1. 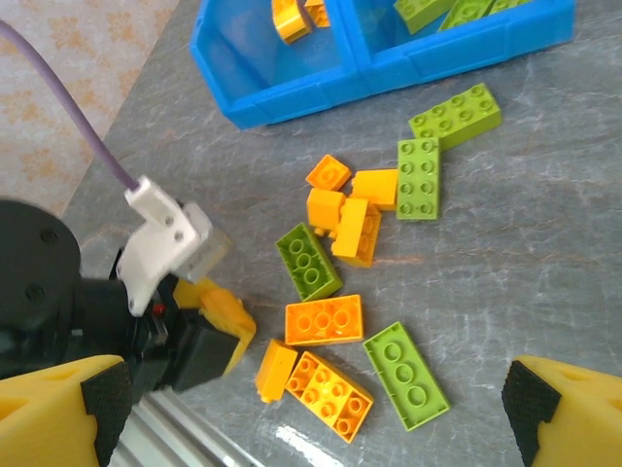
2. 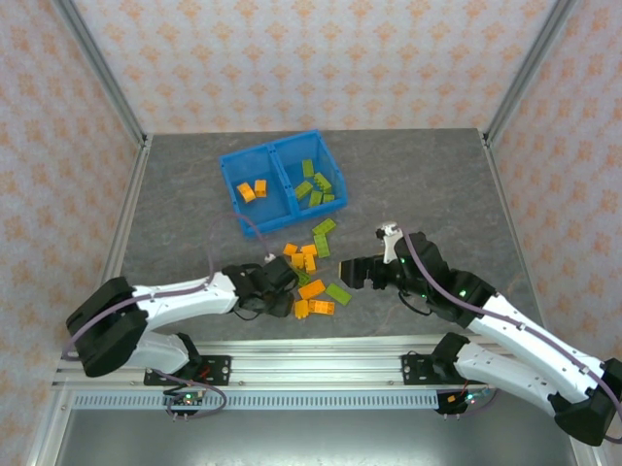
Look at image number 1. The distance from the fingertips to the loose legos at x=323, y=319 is 8.1 inches.
